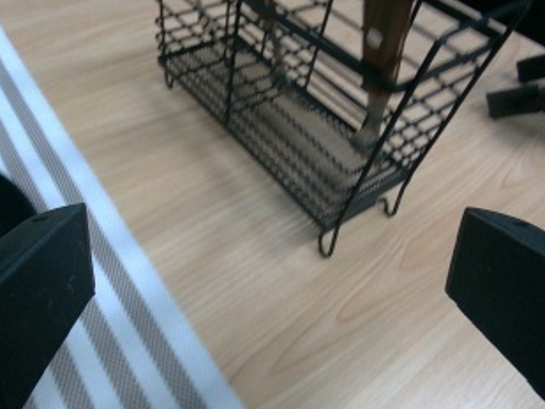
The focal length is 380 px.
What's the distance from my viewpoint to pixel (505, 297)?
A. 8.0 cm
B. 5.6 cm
A
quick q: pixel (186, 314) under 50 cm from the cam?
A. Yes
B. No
A
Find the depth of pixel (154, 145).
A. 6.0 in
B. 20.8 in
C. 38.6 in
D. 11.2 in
D
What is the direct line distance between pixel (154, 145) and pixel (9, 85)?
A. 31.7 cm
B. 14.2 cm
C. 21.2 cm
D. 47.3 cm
B
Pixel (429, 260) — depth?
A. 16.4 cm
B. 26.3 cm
B
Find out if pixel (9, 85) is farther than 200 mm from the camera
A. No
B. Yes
B
